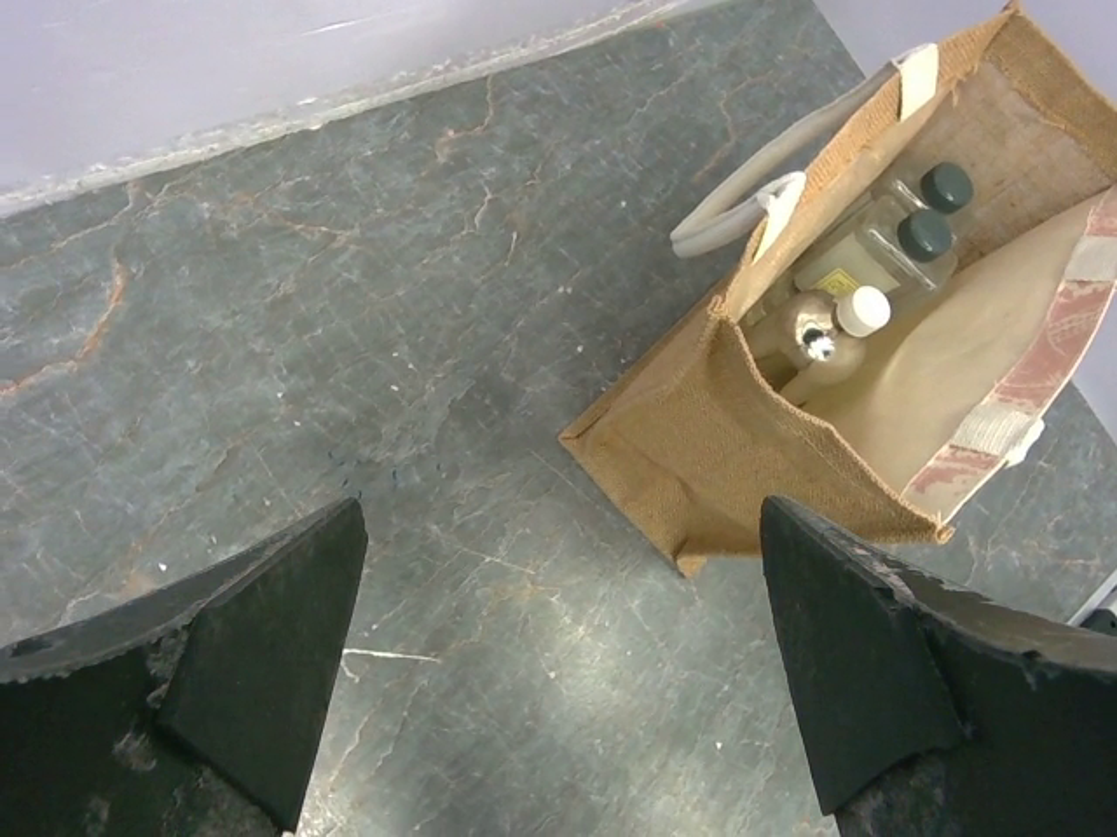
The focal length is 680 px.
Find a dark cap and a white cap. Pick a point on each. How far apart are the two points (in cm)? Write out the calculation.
Dark cap: pixel (925, 234), depth ≈ 45.7 cm
White cap: pixel (863, 313), depth ≈ 44.3 cm
Offset across the image ≈ 7.4 cm
Depth offset = 45.7 - 44.3 = 1.4 cm
Straight-line distance = √(offset across the image² + depth offset²) = √(7.4² + 1.4²) = 7.5 cm
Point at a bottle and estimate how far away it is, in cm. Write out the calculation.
Pixel: (815, 330)
Edge pixels: (787, 360), (881, 293)
Size in the image = √((881 - 787)² + (360 - 293)²) = 115 px
Actual size ≈ 7.5 cm
Distance from the camera = focal length × actual size / size in the image = 680 × 7.5 / 115 = 44.3 cm
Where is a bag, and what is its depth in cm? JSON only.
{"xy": [692, 440], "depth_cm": 39.9}
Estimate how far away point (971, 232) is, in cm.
52.9
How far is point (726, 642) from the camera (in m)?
0.53
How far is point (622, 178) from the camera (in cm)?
61.9
